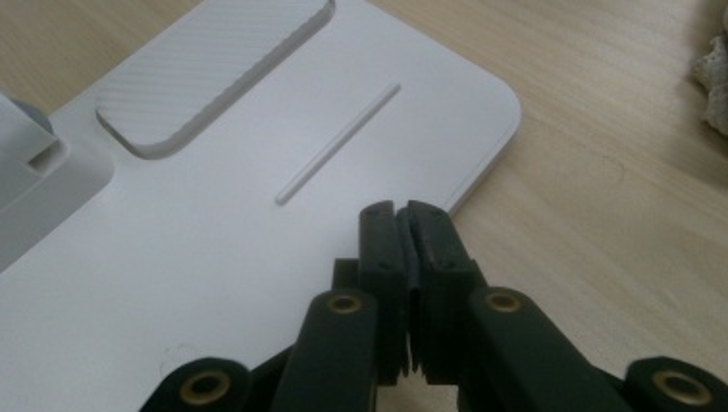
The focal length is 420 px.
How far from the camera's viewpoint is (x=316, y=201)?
119 millimetres

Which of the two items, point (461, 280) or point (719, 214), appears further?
point (719, 214)

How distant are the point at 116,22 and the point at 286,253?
142 millimetres

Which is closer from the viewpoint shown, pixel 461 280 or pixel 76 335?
pixel 461 280

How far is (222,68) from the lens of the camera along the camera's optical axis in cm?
13.6

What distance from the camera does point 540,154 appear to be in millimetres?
138

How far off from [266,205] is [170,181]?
3.1 centimetres

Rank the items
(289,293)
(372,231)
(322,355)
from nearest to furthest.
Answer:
(322,355) → (372,231) → (289,293)

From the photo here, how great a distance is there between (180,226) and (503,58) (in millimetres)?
127

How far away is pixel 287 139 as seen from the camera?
0.418 ft

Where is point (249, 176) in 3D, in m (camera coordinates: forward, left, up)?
(0.123, 0.034, 0.009)

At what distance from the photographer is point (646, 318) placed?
0.373 ft

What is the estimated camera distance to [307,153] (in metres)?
0.12

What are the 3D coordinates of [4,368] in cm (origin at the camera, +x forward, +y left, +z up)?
(10.3, 9.0, -4.1)

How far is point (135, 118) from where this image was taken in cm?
12.9

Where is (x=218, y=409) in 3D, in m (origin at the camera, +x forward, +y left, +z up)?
(0.052, 0.018, -0.026)

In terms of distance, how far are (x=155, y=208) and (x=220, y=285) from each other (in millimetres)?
32

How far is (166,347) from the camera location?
0.10 m

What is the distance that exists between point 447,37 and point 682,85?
3.32 inches

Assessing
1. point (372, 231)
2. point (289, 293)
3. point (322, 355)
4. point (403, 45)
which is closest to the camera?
point (322, 355)

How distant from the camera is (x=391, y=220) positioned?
0.09 m

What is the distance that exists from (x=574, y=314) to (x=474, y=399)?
0.06 m

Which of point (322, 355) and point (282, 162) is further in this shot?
point (282, 162)
